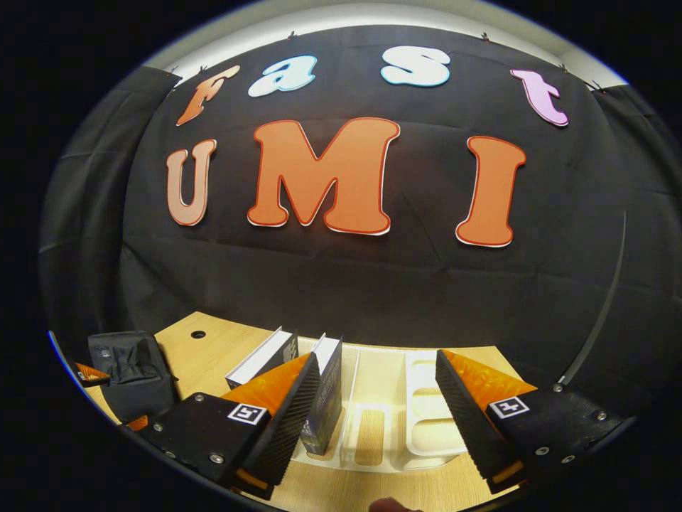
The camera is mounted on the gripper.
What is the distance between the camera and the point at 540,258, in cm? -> 41.2
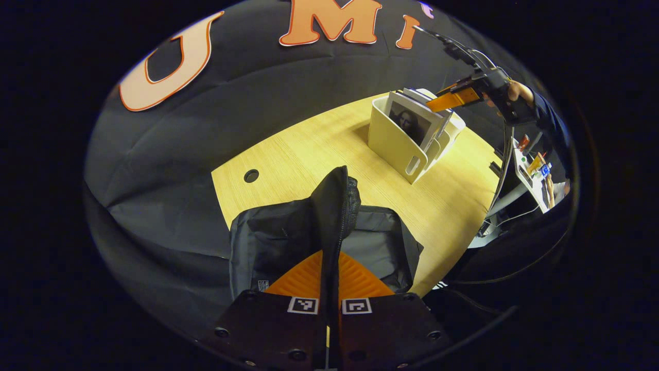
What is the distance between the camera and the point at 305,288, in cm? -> 8.2
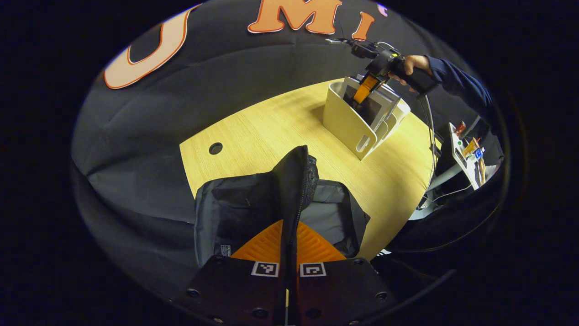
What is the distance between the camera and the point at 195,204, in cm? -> 31.9
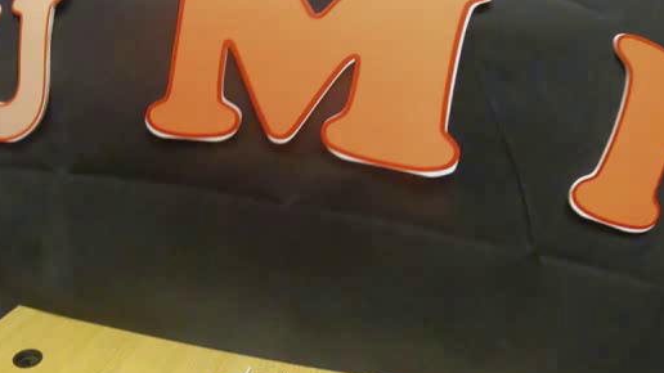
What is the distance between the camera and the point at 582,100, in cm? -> 40.0
